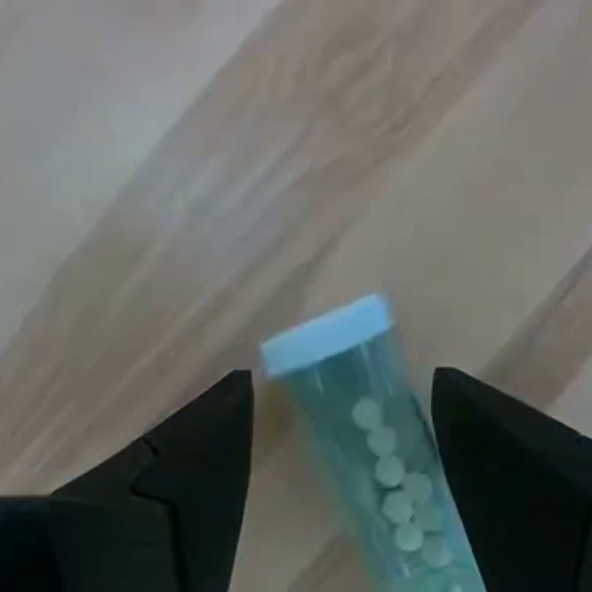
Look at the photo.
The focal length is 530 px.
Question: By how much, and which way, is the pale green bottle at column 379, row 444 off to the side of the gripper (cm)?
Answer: Right 1 centimeter.

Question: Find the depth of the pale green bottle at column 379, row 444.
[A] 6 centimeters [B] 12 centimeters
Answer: B

